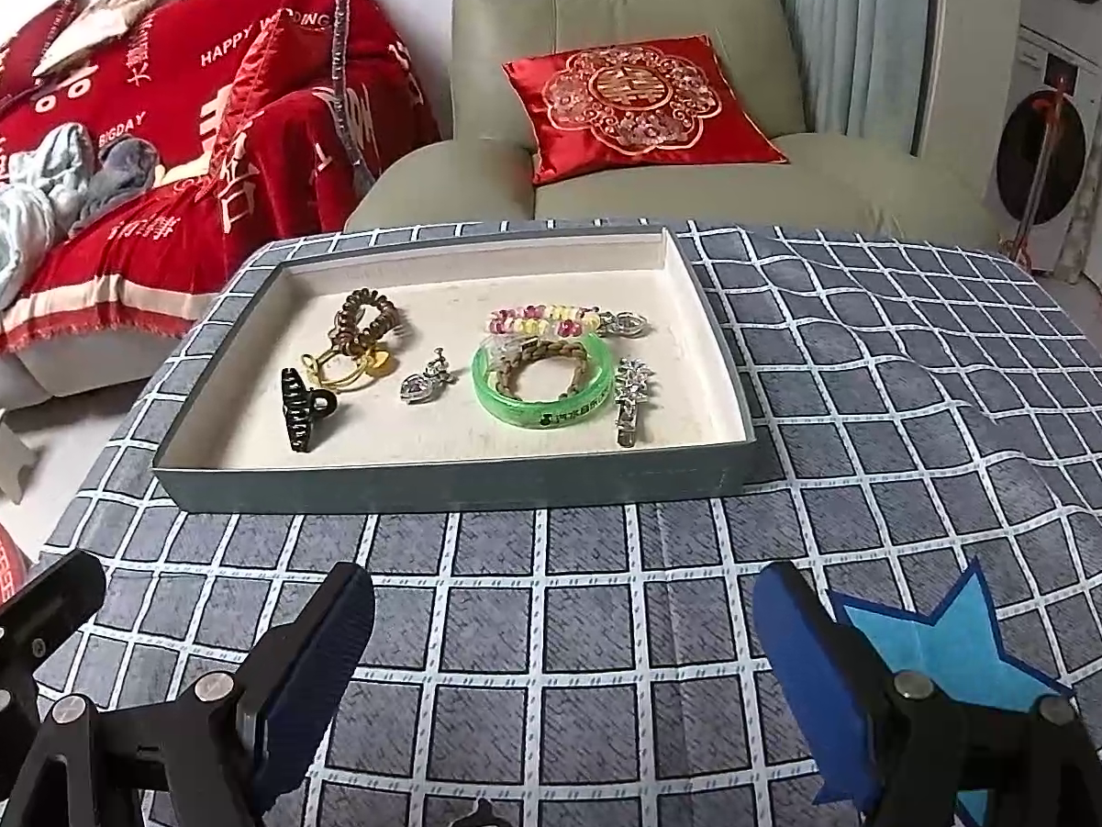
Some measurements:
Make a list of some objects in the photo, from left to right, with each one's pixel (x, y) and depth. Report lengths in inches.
1. red embroidered pillow: [286, 54], 31.9 in
2. black hair claw clip: [303, 407], 10.9 in
3. shallow gray tray: [418, 439], 11.0 in
4. silver charm: [423, 386], 11.8 in
5. colorful beaded bracelet: [536, 320], 12.5 in
6. green bracelet: [579, 405], 10.9 in
7. red embroidered pillow: [594, 109], 32.5 in
8. silver charm: [626, 324], 13.4 in
9. silver charm: [633, 377], 11.7 in

